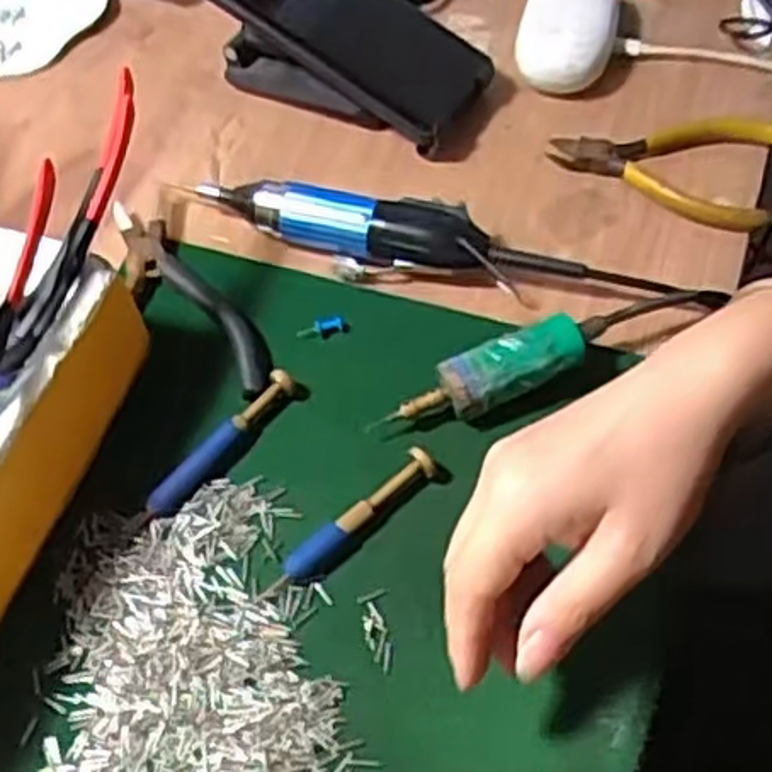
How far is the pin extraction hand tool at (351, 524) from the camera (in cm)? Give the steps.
Edges: (258, 598), (431, 455)
True span across the view: about 9.7 cm
Span in the image = sqrt((431 - 258)^2 + (598 - 455)^2) = 224 px
Focal length: about 1000 px
Depth = focal length * true span / span in the image = 1000 * 9.7 / 224 = 43.3 cm
